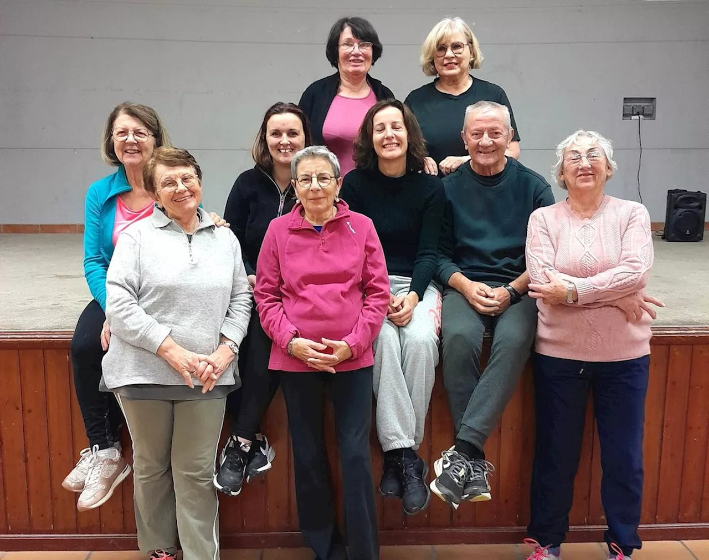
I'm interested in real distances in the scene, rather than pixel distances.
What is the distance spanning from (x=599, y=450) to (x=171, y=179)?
1713mm

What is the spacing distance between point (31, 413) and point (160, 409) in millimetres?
625

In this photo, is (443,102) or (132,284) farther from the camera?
(443,102)

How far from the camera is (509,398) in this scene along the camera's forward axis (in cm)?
188

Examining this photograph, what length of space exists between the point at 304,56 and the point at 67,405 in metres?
4.19

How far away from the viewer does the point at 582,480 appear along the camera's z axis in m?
2.09

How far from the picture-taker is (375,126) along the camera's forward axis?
202 cm

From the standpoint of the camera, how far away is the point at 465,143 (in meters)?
2.22

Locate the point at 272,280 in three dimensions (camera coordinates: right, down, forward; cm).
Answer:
(-25, 0, 179)

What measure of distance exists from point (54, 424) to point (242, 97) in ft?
13.2

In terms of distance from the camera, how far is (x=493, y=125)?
1.97m

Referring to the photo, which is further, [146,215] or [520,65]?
[520,65]

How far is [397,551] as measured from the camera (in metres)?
2.08

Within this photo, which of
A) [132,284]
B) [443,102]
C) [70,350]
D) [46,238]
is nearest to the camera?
[132,284]

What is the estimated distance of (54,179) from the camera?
18.0ft

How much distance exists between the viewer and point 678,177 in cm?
559

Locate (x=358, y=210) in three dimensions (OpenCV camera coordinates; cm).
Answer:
(1, -25, 207)

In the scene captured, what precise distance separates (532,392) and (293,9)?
444 cm

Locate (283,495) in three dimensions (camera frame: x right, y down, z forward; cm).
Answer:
(-25, 77, 208)

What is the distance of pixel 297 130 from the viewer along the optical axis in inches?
81.1

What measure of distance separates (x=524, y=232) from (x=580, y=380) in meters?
0.53

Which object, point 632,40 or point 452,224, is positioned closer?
point 452,224

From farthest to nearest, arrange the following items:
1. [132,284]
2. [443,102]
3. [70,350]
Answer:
[443,102] → [70,350] → [132,284]
